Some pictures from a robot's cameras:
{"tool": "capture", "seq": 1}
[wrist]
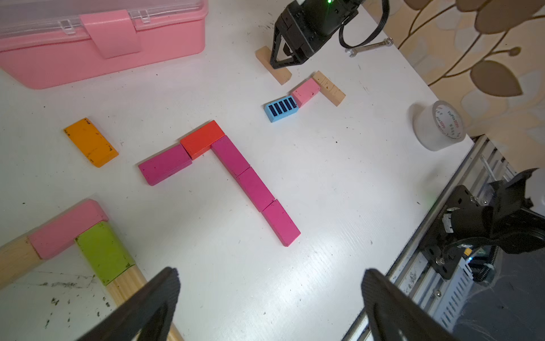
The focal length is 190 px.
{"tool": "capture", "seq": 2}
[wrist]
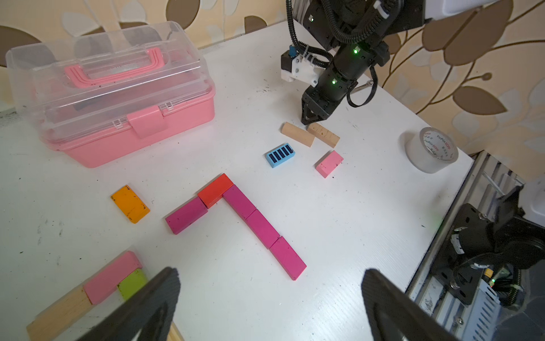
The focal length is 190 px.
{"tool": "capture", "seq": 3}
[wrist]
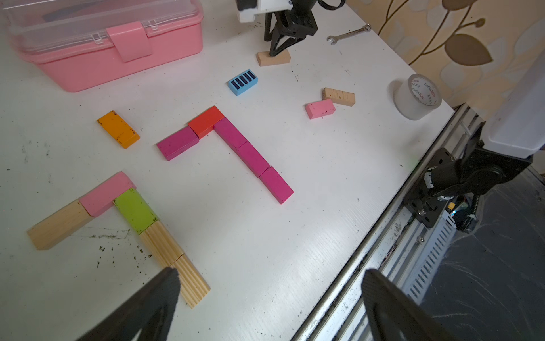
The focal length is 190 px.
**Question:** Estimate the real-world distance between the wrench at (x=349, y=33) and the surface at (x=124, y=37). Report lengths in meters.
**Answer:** 0.521

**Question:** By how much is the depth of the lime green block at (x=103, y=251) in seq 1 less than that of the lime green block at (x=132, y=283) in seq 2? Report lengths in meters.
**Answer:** 0.048

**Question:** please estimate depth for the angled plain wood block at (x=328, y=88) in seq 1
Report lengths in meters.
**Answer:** 0.377

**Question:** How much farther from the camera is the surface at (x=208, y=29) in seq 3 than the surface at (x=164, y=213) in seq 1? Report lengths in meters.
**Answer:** 0.173

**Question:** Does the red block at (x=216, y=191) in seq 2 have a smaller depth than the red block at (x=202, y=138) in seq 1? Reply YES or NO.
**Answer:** NO

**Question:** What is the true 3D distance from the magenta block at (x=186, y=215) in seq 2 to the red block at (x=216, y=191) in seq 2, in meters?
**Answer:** 0.059

